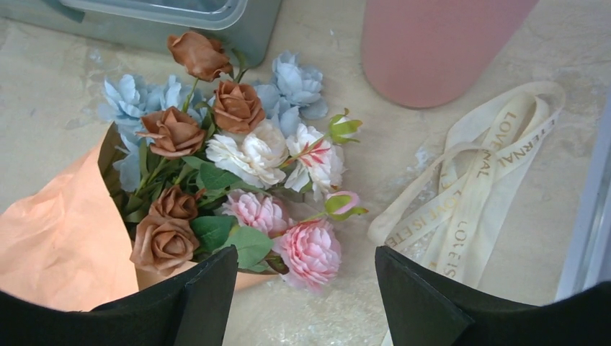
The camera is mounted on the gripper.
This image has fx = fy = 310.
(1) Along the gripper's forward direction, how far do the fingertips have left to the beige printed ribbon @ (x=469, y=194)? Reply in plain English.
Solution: To be level with the beige printed ribbon @ (x=469, y=194), the gripper must still advance 13.2 cm.
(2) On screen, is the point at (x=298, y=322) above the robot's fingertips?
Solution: No.
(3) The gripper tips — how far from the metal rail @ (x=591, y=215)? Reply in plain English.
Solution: Distance from the claw tips to the metal rail @ (x=591, y=215) is estimated at 32.2 cm.
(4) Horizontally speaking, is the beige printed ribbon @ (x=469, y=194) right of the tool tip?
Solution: Yes.
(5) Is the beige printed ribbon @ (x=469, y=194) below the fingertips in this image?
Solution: No.
